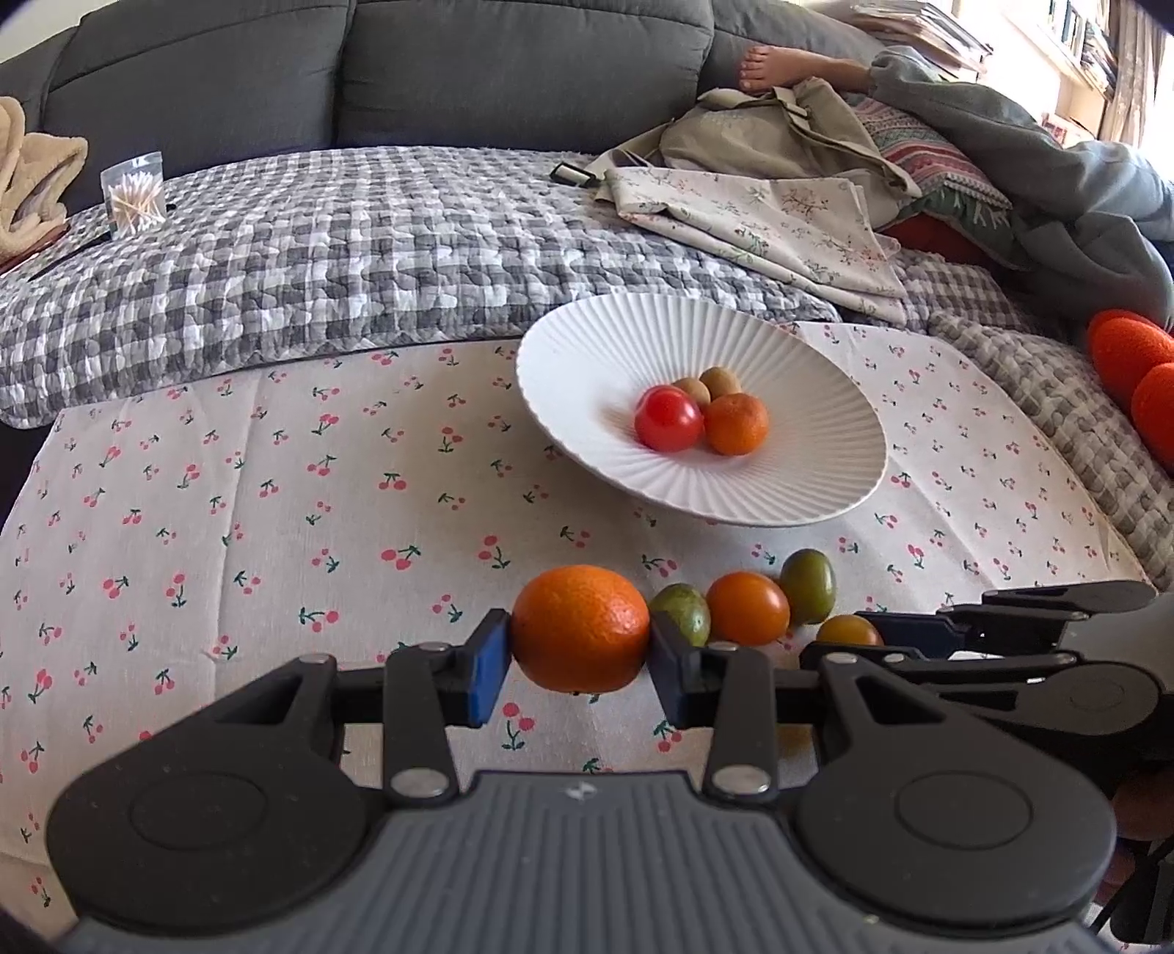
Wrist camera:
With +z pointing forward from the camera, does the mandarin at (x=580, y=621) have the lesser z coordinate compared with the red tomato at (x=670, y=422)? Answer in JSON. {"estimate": "yes"}
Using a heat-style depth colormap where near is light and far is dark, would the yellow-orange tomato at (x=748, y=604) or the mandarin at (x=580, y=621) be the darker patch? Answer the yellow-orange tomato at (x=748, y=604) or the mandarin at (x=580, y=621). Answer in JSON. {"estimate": "the yellow-orange tomato"}
